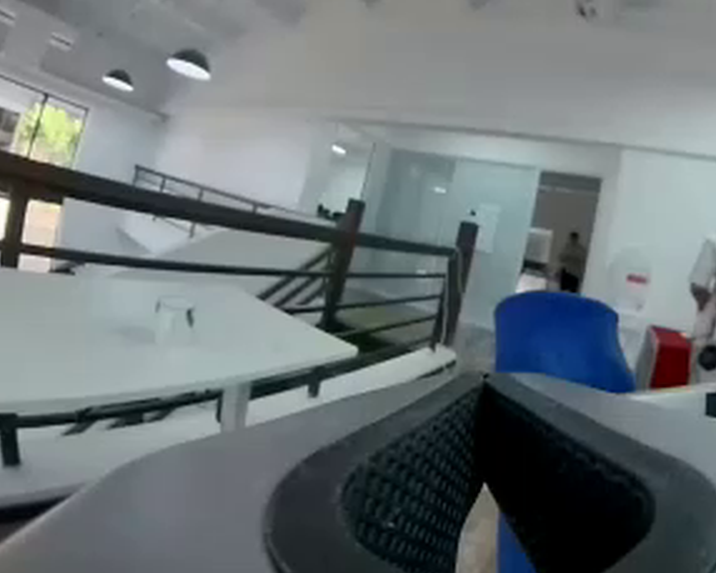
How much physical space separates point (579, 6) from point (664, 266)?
2.53 m

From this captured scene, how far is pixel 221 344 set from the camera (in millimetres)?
958

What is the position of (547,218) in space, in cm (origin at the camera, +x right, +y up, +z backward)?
(284.0, 95.9, -520.6)

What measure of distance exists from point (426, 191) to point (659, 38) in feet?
12.90

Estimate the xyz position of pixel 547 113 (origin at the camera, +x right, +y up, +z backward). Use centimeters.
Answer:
(166.1, 153.8, -286.3)

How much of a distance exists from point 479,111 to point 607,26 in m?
1.54

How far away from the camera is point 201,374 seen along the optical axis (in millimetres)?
780

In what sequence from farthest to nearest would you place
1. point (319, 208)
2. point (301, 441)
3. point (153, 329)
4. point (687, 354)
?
point (319, 208) → point (687, 354) → point (153, 329) → point (301, 441)

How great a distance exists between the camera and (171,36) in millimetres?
5664

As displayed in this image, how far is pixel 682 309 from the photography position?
90.29 inches

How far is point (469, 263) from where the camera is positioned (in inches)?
140.80

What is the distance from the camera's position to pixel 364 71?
4031 millimetres

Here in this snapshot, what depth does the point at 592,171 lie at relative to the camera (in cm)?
405.3

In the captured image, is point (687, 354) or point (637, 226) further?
point (637, 226)

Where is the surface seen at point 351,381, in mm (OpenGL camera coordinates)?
(-53, -641, -2671)

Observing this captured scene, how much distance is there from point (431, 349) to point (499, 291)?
2.12 metres

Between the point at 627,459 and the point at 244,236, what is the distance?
140.04 inches

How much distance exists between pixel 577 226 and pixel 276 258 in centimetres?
421.8

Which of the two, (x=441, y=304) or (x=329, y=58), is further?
(x=329, y=58)

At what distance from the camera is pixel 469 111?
3.31 metres

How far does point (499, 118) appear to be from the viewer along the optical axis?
10.283 ft

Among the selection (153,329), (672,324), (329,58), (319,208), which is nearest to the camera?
(153,329)

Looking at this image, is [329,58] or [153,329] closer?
[153,329]
